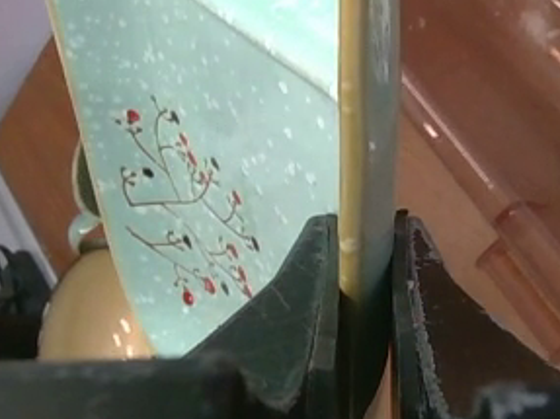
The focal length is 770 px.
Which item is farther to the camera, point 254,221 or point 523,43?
point 523,43

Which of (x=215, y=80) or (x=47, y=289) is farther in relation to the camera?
(x=47, y=289)

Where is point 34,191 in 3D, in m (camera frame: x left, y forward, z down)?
(0.226, 0.747, -0.018)

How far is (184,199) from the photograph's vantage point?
22.4cm

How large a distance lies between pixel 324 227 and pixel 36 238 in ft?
2.092

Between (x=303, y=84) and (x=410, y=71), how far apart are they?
331 mm

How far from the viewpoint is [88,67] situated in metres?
0.211

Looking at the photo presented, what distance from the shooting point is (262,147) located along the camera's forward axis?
0.186m

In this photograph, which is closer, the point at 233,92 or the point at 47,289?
the point at 233,92

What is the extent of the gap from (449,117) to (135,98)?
0.927 feet

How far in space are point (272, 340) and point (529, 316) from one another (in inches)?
7.61

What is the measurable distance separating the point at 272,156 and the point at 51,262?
0.563 metres

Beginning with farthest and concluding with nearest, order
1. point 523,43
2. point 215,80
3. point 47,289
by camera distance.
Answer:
point 47,289, point 523,43, point 215,80

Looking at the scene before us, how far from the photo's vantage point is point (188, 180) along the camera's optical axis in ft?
0.715

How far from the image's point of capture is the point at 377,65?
0.099 m

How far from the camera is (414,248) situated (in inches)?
4.67

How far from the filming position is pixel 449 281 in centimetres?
10.5

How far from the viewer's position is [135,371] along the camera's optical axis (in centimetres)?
3.6

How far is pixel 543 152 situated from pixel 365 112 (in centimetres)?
33.9

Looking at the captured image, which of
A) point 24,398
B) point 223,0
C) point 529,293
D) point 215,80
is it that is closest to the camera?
point 24,398

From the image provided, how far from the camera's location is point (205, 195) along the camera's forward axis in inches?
8.48

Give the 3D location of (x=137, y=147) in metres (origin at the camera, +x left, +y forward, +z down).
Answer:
(0.040, 0.224, -0.018)

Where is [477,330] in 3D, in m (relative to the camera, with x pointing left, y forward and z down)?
(-0.023, 0.087, 0.014)
